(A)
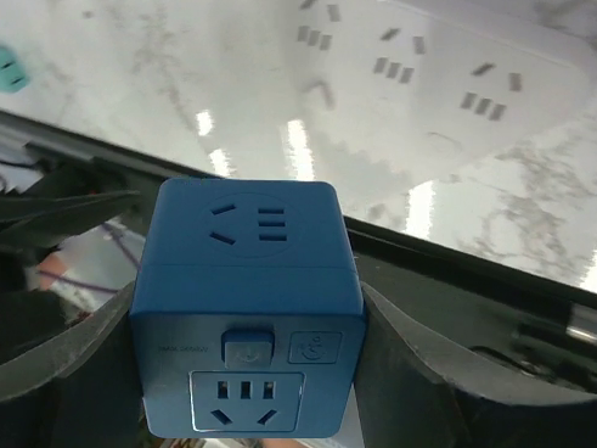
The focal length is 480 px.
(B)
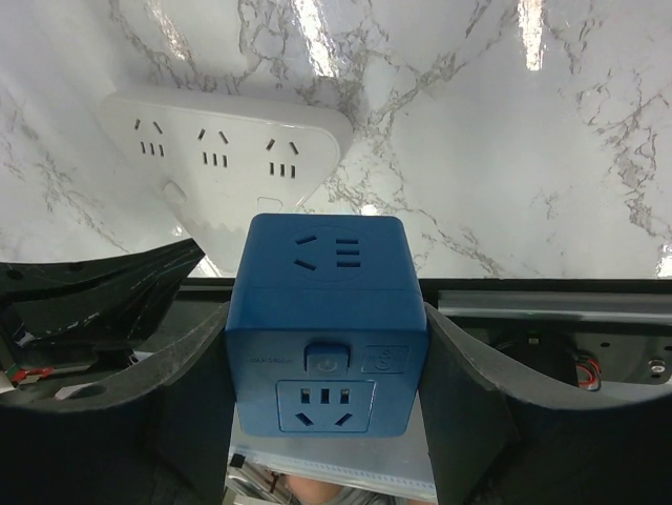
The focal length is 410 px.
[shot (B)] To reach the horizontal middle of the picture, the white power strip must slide right.
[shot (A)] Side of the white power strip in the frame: right.
